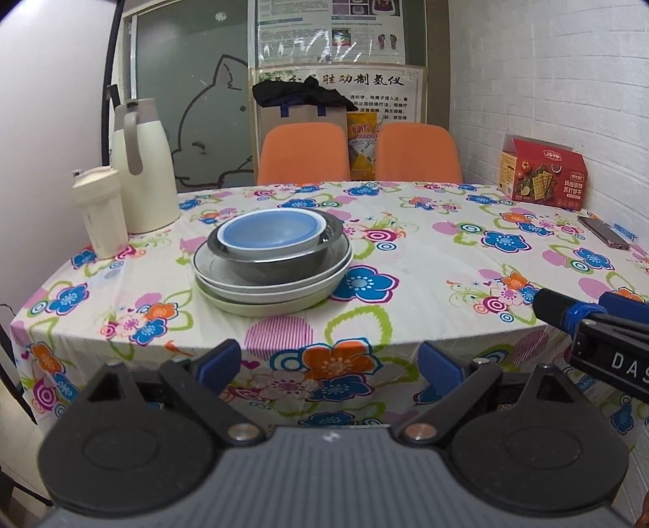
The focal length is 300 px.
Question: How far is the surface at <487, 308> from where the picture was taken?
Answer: Roughly 291 mm from the viewpoint.

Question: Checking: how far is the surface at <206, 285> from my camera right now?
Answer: Its depth is about 279 mm.

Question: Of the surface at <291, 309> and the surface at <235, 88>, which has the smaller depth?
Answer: Closer: the surface at <291, 309>

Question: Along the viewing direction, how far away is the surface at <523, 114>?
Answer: Looks like 826 mm.

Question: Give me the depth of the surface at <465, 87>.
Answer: That's 1223 mm.

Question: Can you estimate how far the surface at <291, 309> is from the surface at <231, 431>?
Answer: Straight line: 230 mm.

